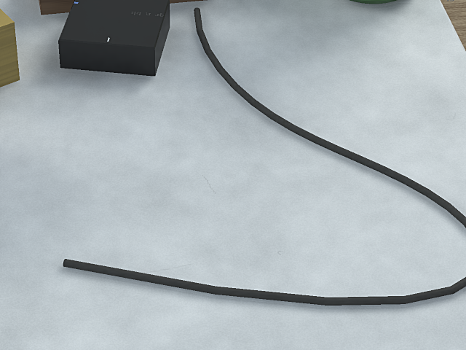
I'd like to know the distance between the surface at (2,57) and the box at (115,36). Close to 0.07 m.
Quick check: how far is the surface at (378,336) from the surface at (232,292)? About 0.08 m apart.
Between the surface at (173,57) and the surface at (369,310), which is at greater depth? The surface at (173,57).
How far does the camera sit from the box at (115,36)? Its depth is about 0.90 m.
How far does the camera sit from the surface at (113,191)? Its depth is about 0.82 m.
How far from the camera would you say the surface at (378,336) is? It's 0.73 m away.
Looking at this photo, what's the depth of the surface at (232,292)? 0.75 m, roughly.
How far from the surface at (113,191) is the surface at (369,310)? Approximately 0.17 m.
